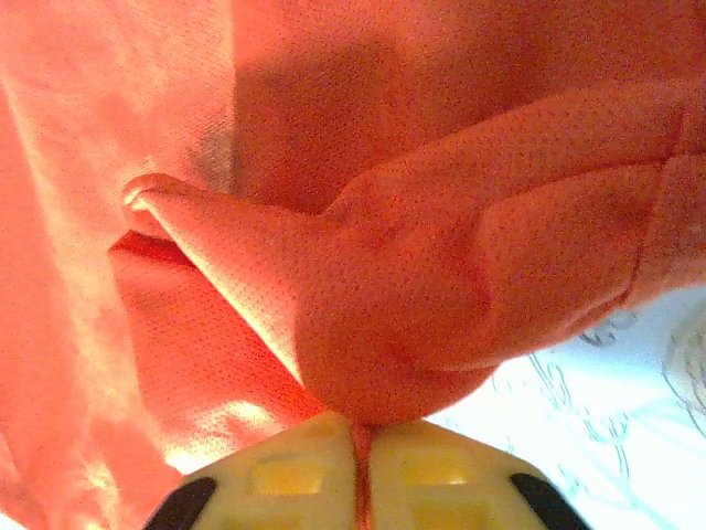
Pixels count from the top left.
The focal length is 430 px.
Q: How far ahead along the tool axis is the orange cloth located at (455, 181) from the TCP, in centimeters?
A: Approximately 1.3 centimeters
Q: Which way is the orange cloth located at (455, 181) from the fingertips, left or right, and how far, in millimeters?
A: 18 millimeters to the right
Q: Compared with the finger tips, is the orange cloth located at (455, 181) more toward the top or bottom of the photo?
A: Top
